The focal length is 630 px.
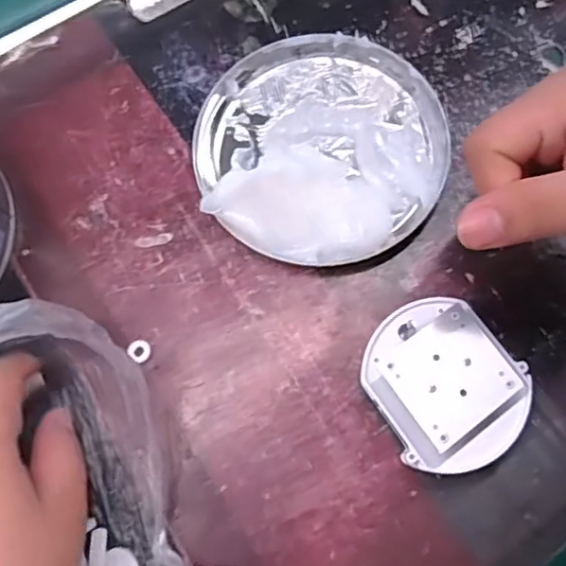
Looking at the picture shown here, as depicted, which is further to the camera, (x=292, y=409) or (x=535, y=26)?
(x=535, y=26)

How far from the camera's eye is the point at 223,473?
0.294m

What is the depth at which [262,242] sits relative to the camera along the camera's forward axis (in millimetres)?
304

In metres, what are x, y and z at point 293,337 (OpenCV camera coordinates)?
(0.006, 0.025, 0.305)

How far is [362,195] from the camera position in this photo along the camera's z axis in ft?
1.007

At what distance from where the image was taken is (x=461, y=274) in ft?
0.995

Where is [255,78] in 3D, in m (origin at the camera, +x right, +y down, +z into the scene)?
(-0.015, -0.114, 0.342)

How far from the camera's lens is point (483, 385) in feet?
0.815

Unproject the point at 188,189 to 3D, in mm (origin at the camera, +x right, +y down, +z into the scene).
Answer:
(-48, -50, 329)

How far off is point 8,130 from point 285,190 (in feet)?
0.524

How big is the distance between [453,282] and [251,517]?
0.459 feet

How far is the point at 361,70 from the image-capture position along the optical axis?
336 mm

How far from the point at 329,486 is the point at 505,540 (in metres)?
0.078

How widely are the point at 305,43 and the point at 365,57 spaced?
0.035 m

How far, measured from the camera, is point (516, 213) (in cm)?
19.8

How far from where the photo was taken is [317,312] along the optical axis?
307 mm

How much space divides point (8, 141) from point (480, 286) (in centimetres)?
25.7

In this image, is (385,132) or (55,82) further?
(55,82)

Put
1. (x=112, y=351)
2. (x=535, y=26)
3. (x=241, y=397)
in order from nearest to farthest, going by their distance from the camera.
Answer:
(x=112, y=351) < (x=241, y=397) < (x=535, y=26)

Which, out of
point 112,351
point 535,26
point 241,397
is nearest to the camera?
point 112,351

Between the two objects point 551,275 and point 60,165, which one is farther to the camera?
point 60,165

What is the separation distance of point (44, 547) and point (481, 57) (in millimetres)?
305

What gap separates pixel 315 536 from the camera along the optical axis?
0.929 ft
